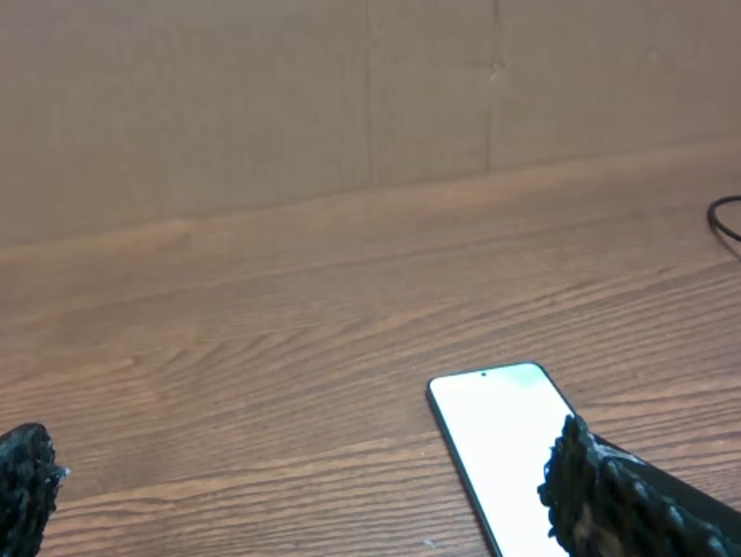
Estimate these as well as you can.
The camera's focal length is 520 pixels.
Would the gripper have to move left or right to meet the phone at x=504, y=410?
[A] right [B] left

A

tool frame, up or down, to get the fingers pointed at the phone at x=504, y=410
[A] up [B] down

B

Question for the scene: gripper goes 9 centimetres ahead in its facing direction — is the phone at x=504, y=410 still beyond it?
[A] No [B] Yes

B

